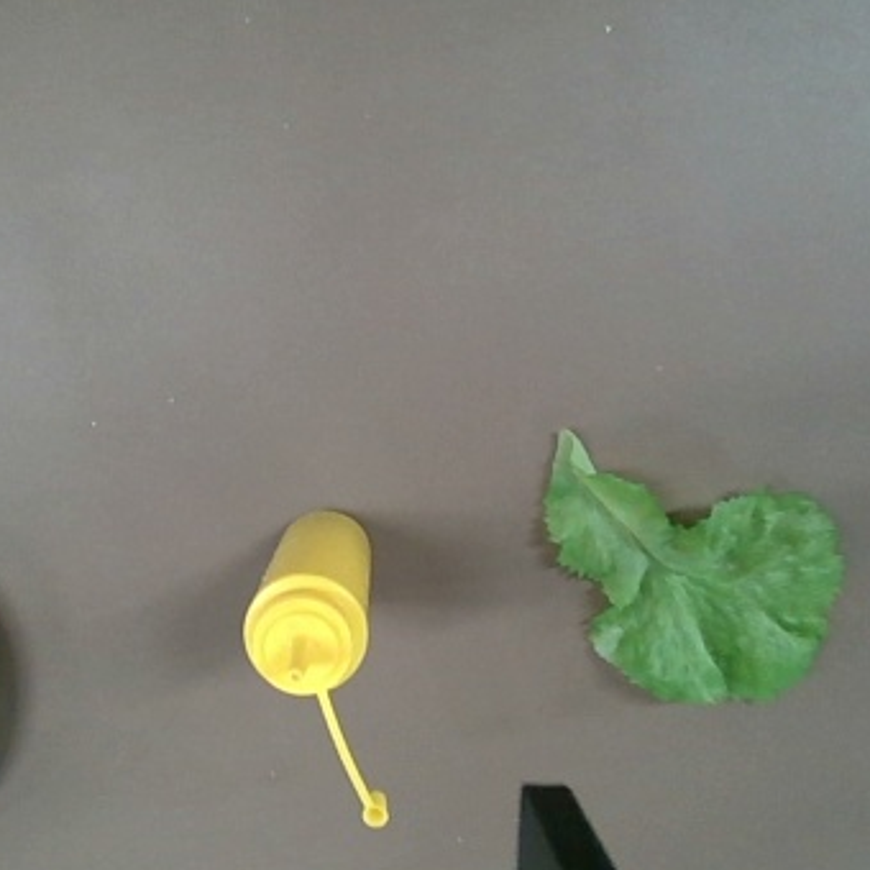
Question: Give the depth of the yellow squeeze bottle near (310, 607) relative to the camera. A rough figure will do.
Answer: 369 millimeters

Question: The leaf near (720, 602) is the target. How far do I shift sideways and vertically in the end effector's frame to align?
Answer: right 223 millimeters, then down 56 millimeters

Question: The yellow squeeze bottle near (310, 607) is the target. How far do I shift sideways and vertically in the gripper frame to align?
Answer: right 16 millimeters, then down 24 millimeters

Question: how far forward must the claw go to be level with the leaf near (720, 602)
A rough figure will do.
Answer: 324 millimeters

